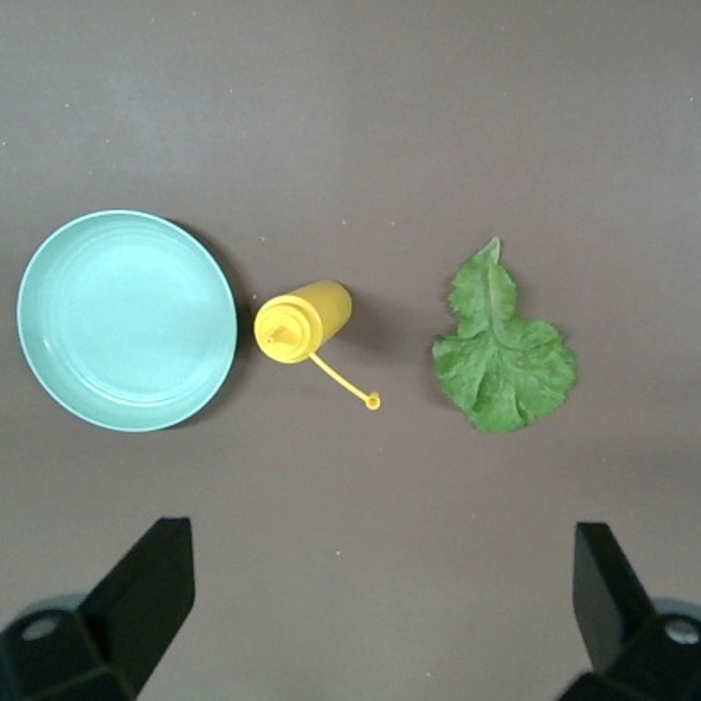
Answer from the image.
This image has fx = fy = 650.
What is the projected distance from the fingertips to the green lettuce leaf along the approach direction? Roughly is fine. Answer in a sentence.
It's 41 centimeters.
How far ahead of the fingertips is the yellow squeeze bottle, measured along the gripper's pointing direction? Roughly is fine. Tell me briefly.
Around 28 centimeters to go.
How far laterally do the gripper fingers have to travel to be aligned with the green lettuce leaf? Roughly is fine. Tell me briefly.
Estimate: 8 centimeters right.
